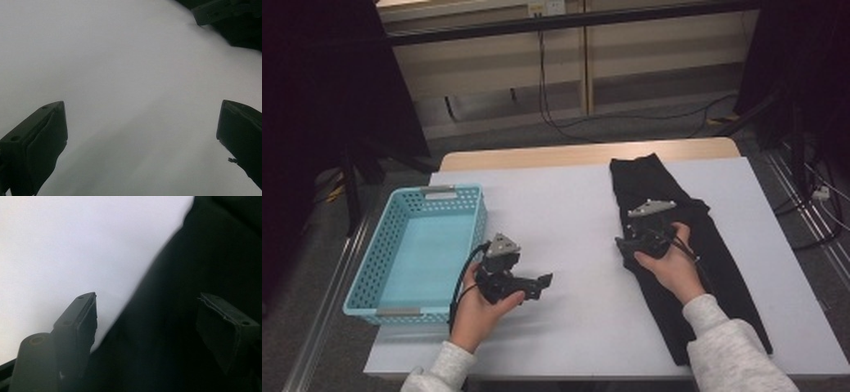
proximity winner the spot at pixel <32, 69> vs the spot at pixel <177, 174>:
the spot at pixel <177, 174>
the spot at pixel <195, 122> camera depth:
155 mm
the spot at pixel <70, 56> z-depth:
172 mm
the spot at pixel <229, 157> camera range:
138 mm
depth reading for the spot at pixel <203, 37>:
219 mm
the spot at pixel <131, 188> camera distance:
120 mm
